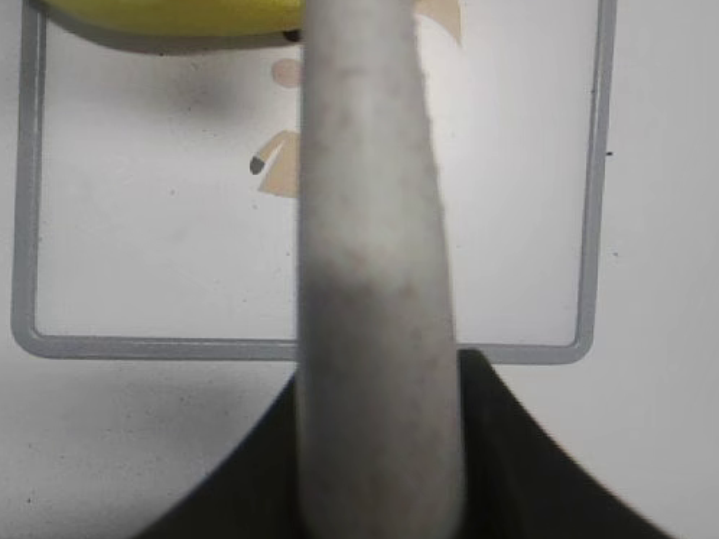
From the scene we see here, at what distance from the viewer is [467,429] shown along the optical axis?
95mm

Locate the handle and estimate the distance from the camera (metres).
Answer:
(371, 307), 0.075 metres

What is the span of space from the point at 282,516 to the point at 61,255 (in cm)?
21.6

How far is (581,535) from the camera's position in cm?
6.9

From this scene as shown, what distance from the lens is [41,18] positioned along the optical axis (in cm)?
25.9

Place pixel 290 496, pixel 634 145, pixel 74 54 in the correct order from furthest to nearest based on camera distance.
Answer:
pixel 634 145, pixel 74 54, pixel 290 496

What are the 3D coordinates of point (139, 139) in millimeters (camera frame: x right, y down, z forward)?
(-80, -47, 265)

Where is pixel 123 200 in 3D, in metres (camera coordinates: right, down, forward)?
(-0.086, -0.025, 0.266)

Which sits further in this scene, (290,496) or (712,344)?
(712,344)

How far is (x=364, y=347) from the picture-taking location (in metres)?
0.075

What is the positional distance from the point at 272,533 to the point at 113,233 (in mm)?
214

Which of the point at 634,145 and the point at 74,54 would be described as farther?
the point at 634,145

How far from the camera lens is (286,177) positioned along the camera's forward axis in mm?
271

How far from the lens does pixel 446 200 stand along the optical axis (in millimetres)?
278

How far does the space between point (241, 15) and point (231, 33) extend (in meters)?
0.012

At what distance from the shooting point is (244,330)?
0.272 metres

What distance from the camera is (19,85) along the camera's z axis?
26.1 centimetres

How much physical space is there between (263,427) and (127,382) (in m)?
0.195
